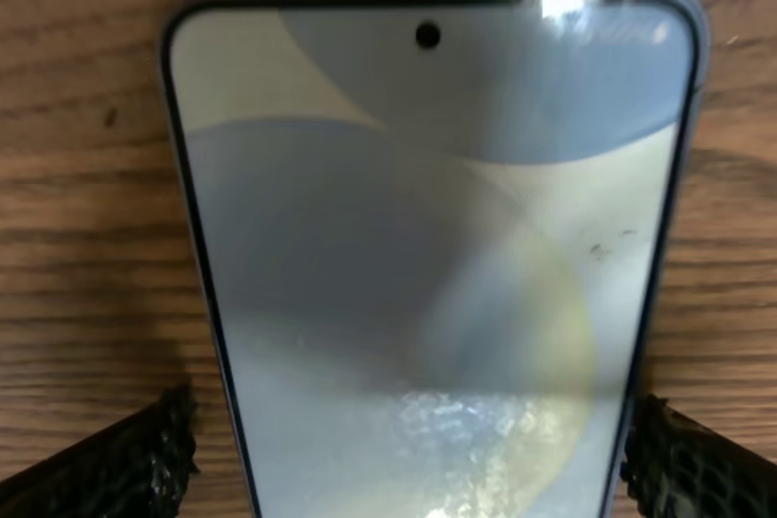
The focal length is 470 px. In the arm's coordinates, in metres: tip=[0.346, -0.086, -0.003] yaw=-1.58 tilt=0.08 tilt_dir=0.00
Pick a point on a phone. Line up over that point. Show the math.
Phone: at (430, 259)
Where the gripper would land: (412, 425)
Gap right in the picture ≈ 0.003 m
Gap up in the picture ≈ 0.038 m
Picture right, in the arm's axes = (cos(yaw), sin(yaw)) = (cos(-1.58), sin(-1.58)) = (-0.009, -1.000)
Picture up, in the arm's axes = (-sin(yaw), cos(yaw)) = (1.000, -0.009)
Move = gap right × picture right + gap up × picture up = 0.003 × (-0.009, -1.000) + 0.038 × (1.000, -0.009) = (0.038, -0.003) m
Target = tip + move = (0.346, -0.086) + (0.038, -0.003) = (0.384, -0.089) m
Distance to move = √(0.038² + (-0.003)²) = 0.038 m
Lined up already (within 0.02 m)? 0.038 ≥ 0.02, so no
